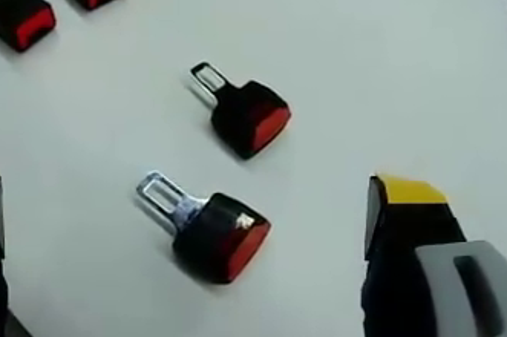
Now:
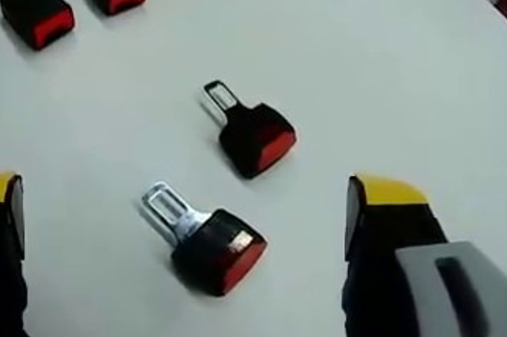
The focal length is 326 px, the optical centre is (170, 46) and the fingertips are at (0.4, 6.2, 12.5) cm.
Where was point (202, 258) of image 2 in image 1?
[204, 245]
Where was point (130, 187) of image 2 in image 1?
[123, 179]
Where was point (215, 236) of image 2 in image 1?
[214, 221]
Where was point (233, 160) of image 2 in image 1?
[227, 141]
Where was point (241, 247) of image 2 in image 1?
[243, 230]
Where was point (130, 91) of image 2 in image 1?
[116, 82]
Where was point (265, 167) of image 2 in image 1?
[261, 146]
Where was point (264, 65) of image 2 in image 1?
[250, 43]
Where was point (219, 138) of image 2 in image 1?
[211, 120]
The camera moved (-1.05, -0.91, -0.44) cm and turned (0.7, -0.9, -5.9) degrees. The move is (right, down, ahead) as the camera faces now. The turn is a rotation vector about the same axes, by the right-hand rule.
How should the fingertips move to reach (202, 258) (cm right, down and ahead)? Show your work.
Match in image 1: (204, 245)
Lens distortion: too large to triangulate
Depth by eye ≈ 17.1 cm
Right of the camera ≈ 2.0 cm
Down from the camera ≈ 13.2 cm
Offset = (right, down, depth) − fingertips = (2.0, 13.2, 17.1) − (0.4, 6.2, 12.5) = (1.6, 7.0, 4.6) cm
Between the fingers? no
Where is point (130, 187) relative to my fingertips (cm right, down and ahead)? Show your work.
Match in image 1: (123, 179)
Lens distortion: too large to triangulate
Depth by eye ≈ 22.2 cm
Right of the camera ≈ -2.9 cm
Down from the camera ≈ 10.4 cm
Offset = (right, down, depth) − fingertips = (-2.9, 10.4, 22.2) − (0.4, 6.2, 12.5) = (-3.3, 4.2, 9.7) cm
Between the fingers? no
